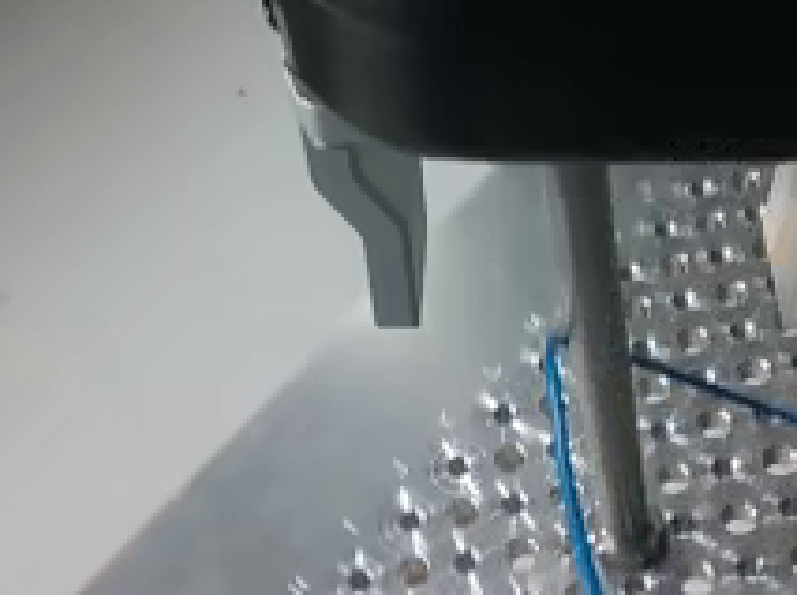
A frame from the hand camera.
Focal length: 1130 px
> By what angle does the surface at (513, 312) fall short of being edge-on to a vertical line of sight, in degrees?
90
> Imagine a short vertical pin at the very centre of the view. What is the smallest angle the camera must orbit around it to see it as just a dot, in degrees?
40
